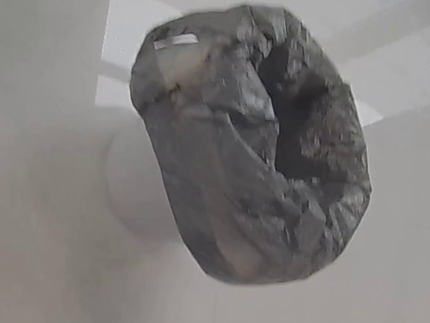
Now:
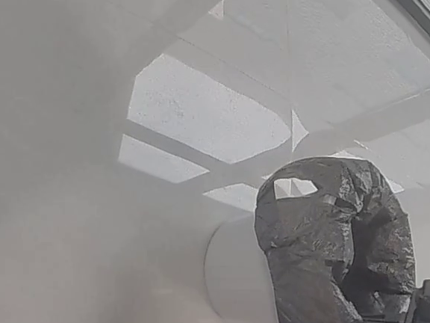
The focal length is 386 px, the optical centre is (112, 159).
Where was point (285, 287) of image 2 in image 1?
[160, 164]
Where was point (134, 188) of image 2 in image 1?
[15, 81]
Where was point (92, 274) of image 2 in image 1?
out of view
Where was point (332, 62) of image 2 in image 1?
out of view
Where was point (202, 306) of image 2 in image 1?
[108, 215]
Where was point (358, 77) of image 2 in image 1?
out of view
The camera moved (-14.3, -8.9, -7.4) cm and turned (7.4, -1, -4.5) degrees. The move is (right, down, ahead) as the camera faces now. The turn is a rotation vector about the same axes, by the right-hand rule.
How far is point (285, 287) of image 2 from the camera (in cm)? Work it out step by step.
In image 1: (160, 164)
Lens distortion: too large to triangulate
Estimated depth: about 37.9 cm
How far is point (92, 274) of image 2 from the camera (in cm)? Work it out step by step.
In image 1: out of view, so can't triangulate
Estimated depth: about 50.1 cm
